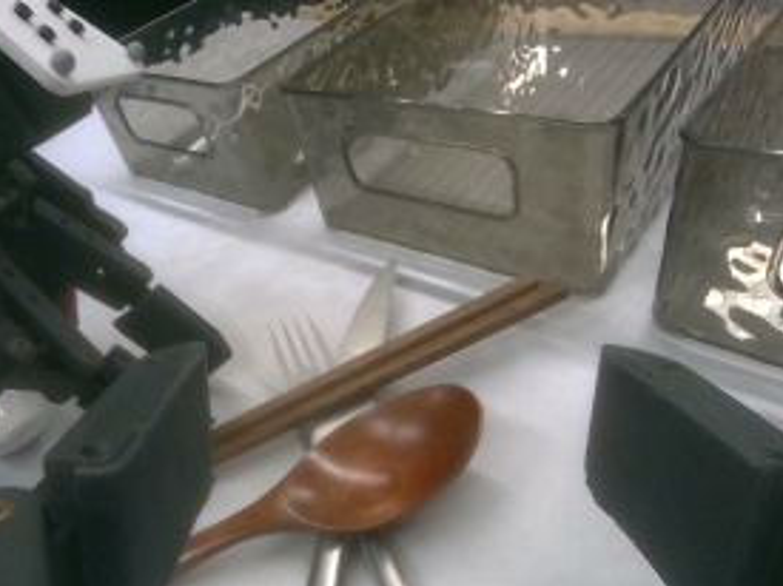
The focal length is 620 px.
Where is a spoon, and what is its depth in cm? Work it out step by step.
Location: (391, 456)
Opposite edges: (310, 454), (351, 529)
Apparent span = √((351 - 310)² + (529 - 454)²) = 85 px
Actual span ≈ 2.6 cm
Distance from the camera = focal length × actual span / apparent span = 620 × 2.6 / 85 = 19.0 cm
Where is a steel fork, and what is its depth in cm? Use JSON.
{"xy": [306, 359], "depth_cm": 26.3}
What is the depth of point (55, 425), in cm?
26.5
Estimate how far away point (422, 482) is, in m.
0.179
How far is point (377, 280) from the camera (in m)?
0.265
